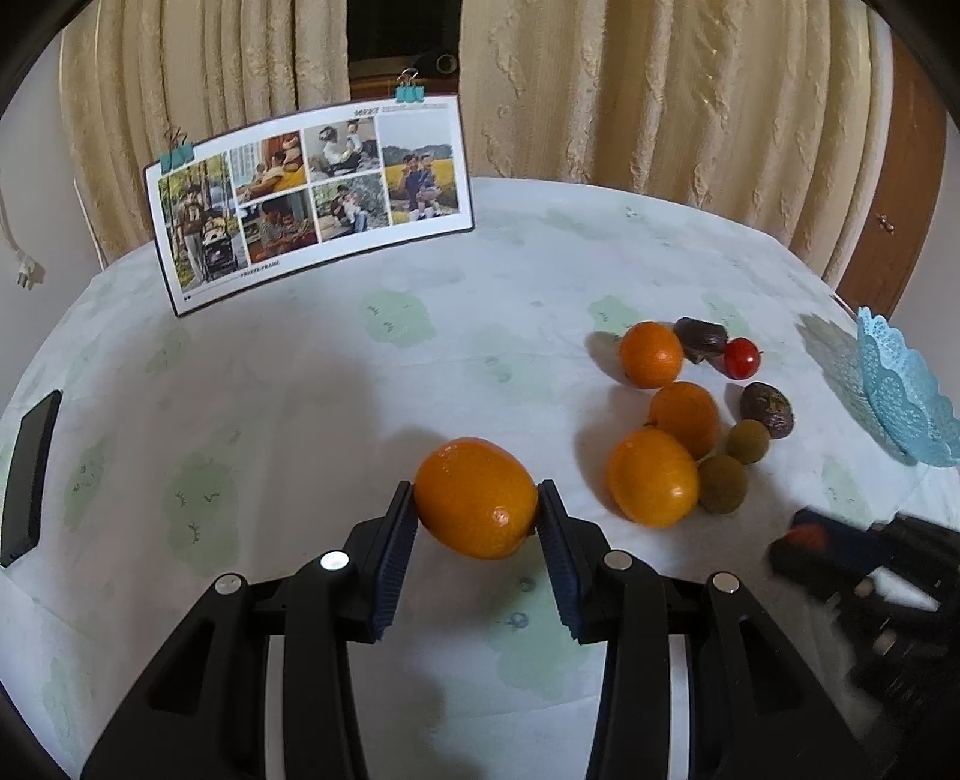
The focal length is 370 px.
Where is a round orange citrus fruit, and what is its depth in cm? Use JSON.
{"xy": [474, 497], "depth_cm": 10.2}
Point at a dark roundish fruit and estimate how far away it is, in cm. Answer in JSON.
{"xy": [721, 472], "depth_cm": 13.9}
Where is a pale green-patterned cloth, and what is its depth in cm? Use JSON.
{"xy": [228, 437], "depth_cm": 16.4}
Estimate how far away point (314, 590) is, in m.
0.07
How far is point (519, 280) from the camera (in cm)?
27.3
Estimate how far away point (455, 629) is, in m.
0.11
